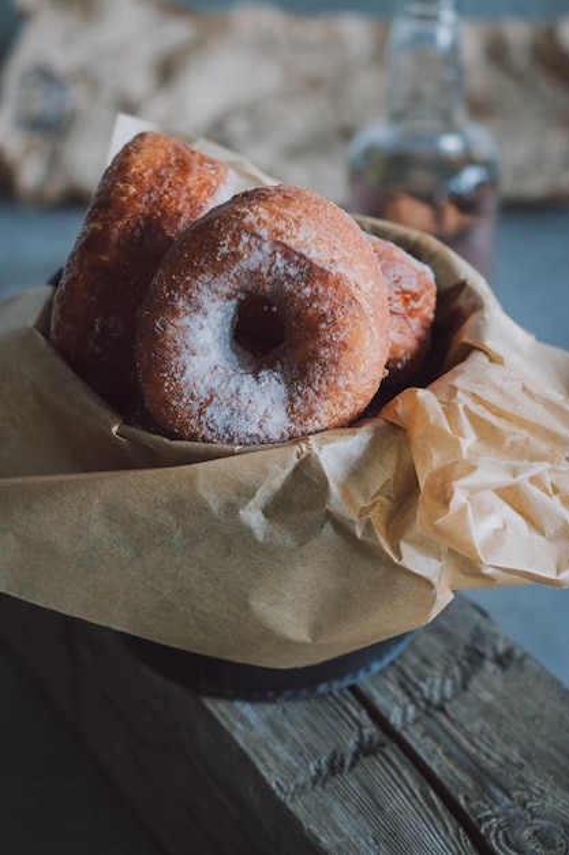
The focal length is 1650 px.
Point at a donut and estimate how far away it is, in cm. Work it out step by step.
Location: (128, 254)
Edges: (79, 374), (175, 142)
Size in pixels = √((175 − 79)² + (374 − 142)²) = 251 px
Real size ≈ 8.0 cm
Distance from the camera = focal length × real size / size in pixels = 1650 × 8.0 / 251 = 52.6 cm
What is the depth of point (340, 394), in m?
0.48
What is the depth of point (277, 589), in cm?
47.7
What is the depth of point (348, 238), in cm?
49.0
